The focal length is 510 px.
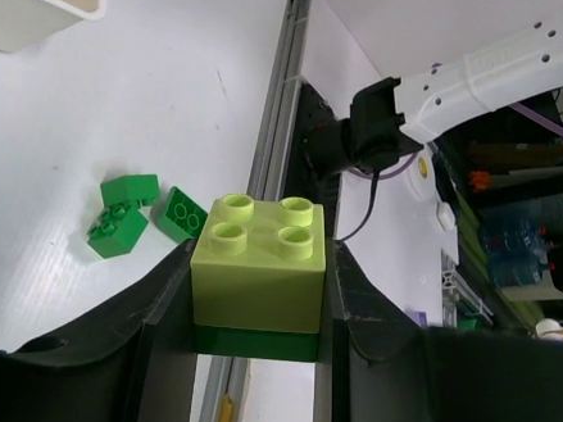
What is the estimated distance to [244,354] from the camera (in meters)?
0.129

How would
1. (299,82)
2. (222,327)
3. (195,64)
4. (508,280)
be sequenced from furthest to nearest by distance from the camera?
(508,280)
(299,82)
(195,64)
(222,327)

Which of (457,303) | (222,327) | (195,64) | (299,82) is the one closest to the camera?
(222,327)

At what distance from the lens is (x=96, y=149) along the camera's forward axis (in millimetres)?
391

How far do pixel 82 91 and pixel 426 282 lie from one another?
2.269ft

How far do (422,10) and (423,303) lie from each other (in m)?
0.477

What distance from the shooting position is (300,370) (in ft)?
1.781

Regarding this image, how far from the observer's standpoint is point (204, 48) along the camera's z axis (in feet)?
1.722

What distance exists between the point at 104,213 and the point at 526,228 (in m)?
4.307

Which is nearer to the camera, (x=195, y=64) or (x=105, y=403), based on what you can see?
(x=105, y=403)

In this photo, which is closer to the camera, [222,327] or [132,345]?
[132,345]

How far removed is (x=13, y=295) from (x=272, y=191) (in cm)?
30.1

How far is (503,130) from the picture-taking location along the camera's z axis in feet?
13.691

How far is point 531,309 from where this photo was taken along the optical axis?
447.5 cm

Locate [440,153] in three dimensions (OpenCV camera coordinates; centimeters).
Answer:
(34.0, -12.4, 108.6)

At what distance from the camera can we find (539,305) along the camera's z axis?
451.3 centimetres

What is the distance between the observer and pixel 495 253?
4.233 metres

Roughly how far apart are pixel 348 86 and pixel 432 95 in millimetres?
287

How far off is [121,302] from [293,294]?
4.2cm

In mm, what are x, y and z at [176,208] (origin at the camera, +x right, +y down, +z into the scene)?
(-89, -2, 422)

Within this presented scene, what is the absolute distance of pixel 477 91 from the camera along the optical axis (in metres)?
0.478

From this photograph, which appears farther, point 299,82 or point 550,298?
point 550,298

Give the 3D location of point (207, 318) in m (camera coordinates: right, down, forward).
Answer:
(-0.018, 0.027, 0.125)
